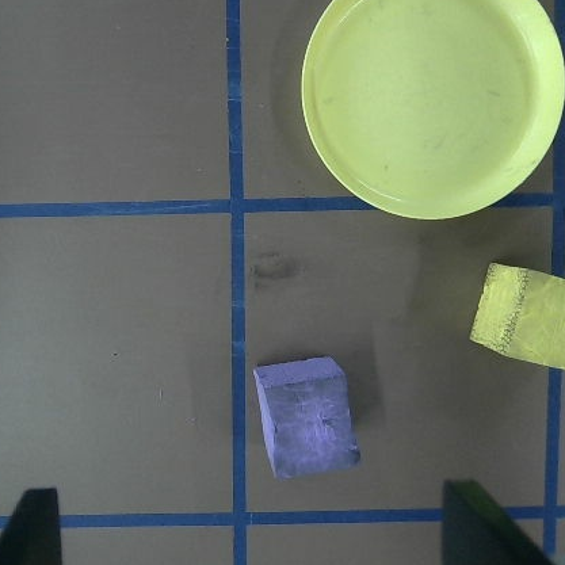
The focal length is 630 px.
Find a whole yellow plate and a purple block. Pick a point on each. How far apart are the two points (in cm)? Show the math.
Whole yellow plate: pixel (432, 72), depth ~ 44.7 cm
Purple block: pixel (309, 434), depth ~ 41.1 cm
Difference across the image ~ 26.6 cm
Depth difference = 44.7 - 41.1 = 3.6 cm
Distance = sqrt(difference across the image**2 + depth difference**2) = sqrt(26.6**2 + 3.6**2) = 26.8 cm
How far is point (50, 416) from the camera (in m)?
0.470
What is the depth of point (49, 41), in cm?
44.8
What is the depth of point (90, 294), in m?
0.463
